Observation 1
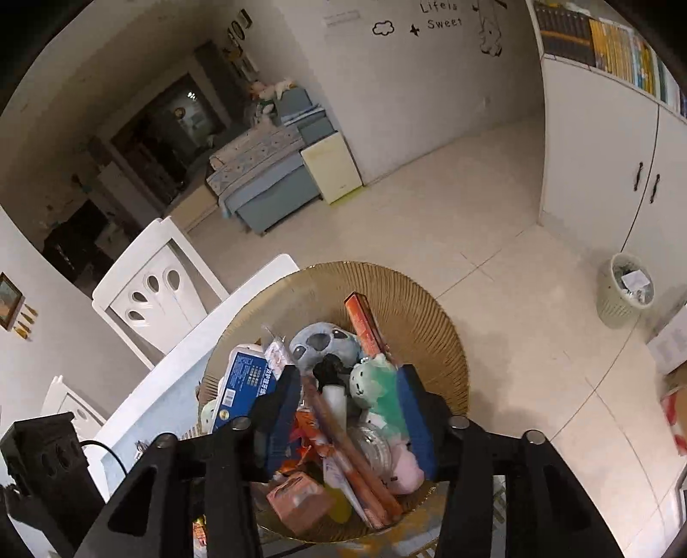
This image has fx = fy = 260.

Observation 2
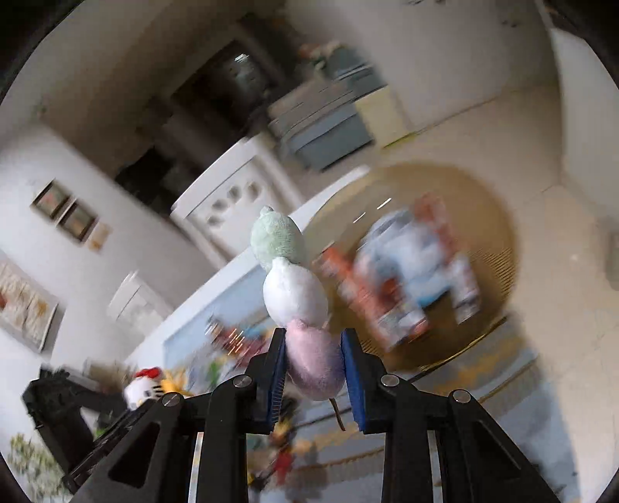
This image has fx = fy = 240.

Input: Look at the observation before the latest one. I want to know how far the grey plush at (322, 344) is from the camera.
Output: 0.8ft.
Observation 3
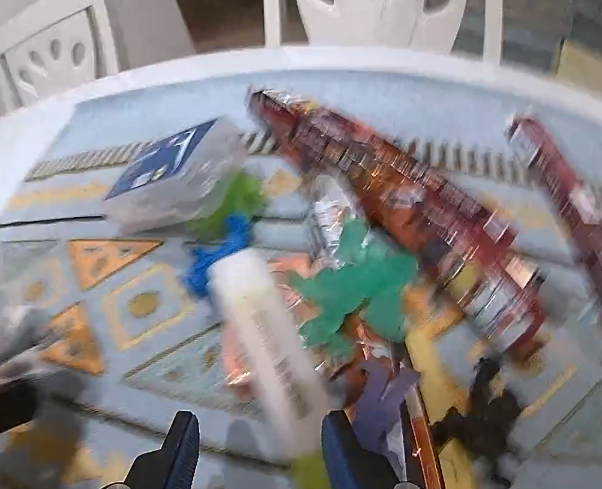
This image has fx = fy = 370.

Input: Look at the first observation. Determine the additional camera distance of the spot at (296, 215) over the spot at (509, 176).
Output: The spot at (296, 215) is farther by 1.6ft.
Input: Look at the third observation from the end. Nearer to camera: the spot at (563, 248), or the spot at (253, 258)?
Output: That would be the spot at (563, 248).
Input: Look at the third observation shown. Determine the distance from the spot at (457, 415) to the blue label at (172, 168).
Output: ~0.6ft
